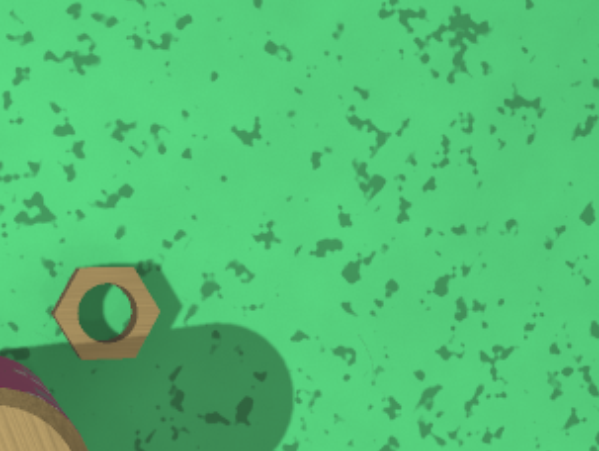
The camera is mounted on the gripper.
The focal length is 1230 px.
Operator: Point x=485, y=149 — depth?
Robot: 48.4 cm
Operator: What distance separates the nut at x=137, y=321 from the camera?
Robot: 42.8 cm
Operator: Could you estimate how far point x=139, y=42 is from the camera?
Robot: 44.9 cm
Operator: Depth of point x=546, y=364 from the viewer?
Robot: 48.8 cm
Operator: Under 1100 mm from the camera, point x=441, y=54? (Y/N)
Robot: Y
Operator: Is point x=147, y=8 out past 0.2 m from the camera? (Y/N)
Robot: Y
